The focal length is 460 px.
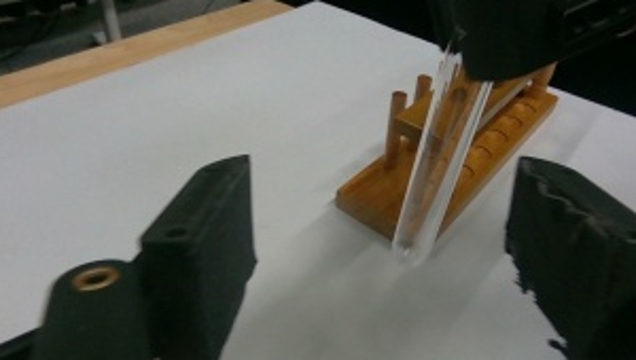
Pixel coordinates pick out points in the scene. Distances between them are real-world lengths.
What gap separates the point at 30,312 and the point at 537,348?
261mm

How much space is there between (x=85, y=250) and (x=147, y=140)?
0.110 metres

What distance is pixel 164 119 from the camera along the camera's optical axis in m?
0.378

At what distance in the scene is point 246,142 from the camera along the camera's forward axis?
358 mm

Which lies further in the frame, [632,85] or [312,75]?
[632,85]

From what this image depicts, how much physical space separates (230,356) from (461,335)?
118 mm

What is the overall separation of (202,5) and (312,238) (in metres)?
2.212

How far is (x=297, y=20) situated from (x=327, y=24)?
0.037m

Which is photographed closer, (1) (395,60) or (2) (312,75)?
(2) (312,75)

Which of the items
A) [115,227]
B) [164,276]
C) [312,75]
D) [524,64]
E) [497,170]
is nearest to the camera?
[164,276]

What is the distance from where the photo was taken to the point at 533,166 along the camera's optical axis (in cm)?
9.2

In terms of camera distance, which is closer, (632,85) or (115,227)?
(115,227)

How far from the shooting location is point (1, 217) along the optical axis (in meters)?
0.289

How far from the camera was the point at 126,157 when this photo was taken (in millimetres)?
338

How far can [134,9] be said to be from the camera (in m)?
2.161

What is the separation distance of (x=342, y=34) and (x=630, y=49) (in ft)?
1.780

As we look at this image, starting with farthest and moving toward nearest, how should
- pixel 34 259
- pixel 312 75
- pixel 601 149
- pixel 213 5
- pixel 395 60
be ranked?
pixel 213 5, pixel 395 60, pixel 312 75, pixel 601 149, pixel 34 259

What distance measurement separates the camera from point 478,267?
0.274 m

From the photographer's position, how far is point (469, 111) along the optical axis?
120 millimetres

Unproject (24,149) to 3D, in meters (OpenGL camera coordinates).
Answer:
(-0.211, 0.022, -0.340)

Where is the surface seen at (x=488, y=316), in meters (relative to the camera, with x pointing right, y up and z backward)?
(0.093, -0.075, -0.247)

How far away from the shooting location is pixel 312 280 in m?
0.262

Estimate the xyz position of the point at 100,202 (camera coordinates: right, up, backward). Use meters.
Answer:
(-0.139, -0.014, -0.303)
